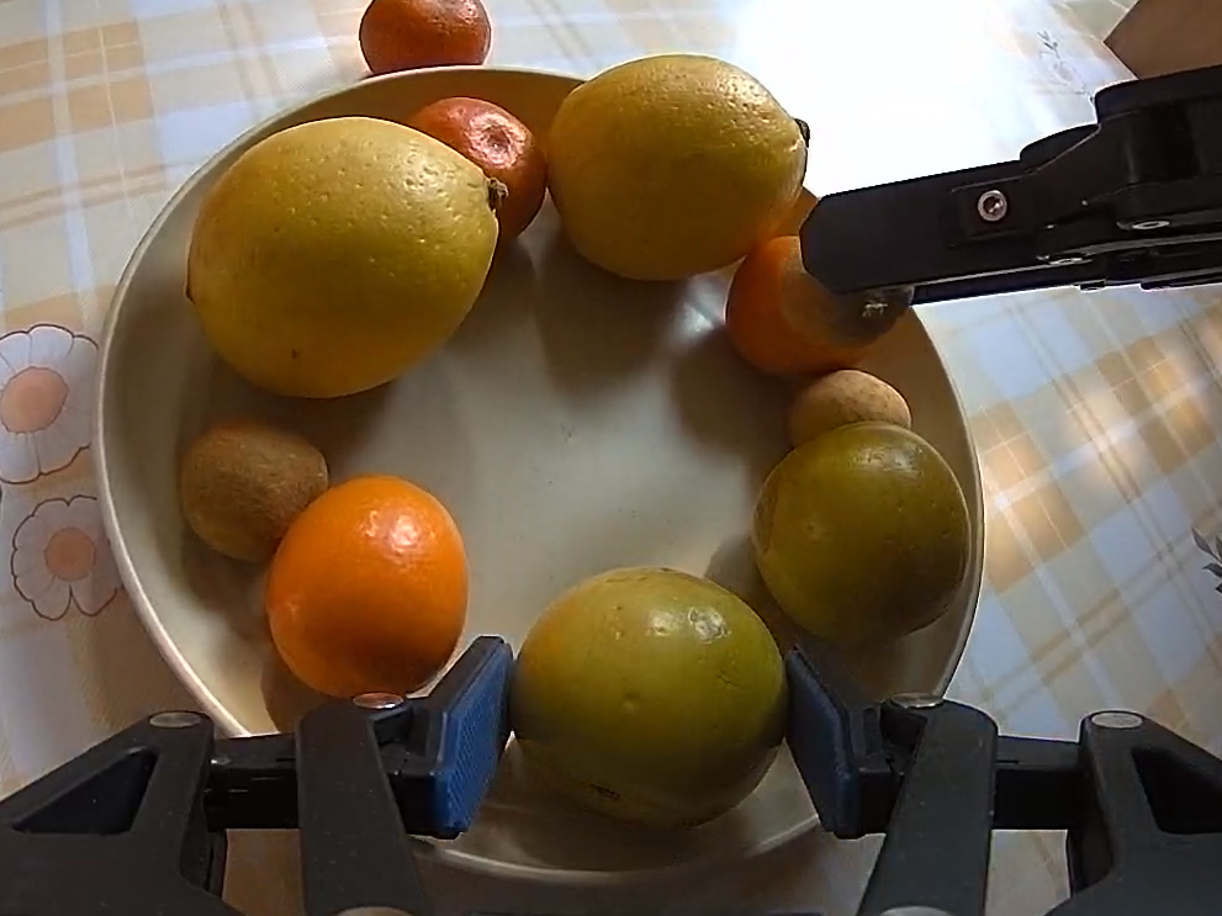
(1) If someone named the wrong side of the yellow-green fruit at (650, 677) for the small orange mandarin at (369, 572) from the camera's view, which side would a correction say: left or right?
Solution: left
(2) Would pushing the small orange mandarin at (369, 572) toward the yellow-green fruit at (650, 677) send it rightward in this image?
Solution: yes
